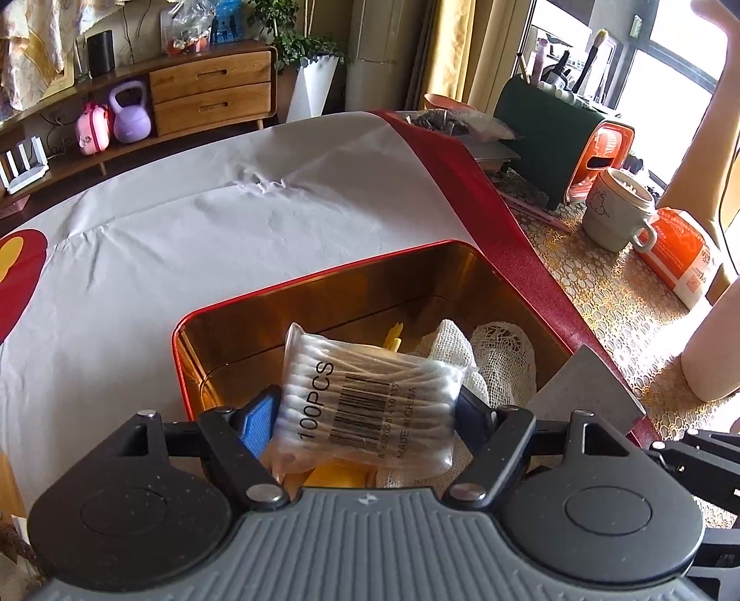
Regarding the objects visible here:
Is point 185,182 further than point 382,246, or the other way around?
point 185,182

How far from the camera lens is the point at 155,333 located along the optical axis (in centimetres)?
20.9

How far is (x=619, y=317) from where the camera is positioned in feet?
0.919

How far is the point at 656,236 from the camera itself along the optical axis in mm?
285

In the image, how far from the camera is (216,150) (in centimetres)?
37.2

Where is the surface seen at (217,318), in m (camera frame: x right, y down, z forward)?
(-0.072, 0.005, 0.158)

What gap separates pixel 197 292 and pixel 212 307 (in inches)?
3.92

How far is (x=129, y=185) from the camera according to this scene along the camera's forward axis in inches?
12.50

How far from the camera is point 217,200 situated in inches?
12.01

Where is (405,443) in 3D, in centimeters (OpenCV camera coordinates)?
(1.4, 4.9, 11.8)

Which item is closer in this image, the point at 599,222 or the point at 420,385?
the point at 420,385

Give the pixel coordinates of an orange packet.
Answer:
(685, 254)

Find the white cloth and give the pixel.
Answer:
[231, 222]

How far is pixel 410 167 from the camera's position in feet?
1.015

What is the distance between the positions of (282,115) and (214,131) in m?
0.315

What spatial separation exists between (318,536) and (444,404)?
0.080 meters

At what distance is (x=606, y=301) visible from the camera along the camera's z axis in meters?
0.292

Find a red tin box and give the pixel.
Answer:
[297,285]

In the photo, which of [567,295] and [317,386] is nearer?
[317,386]

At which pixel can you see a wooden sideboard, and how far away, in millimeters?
[208,87], 1058 millimeters

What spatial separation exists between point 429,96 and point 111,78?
1.330 meters
